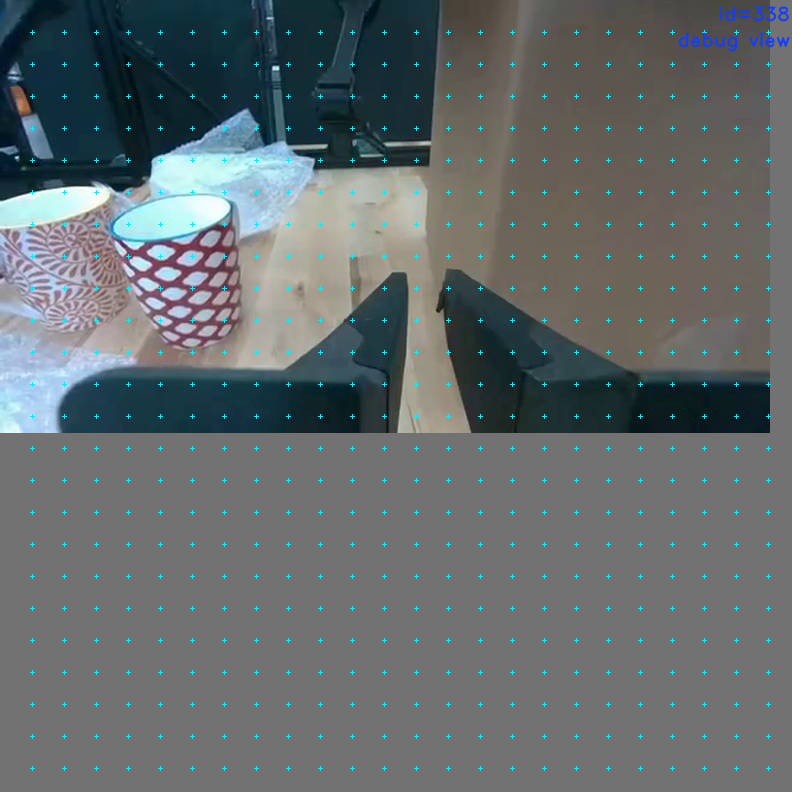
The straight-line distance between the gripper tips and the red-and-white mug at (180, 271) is 9.0 in.
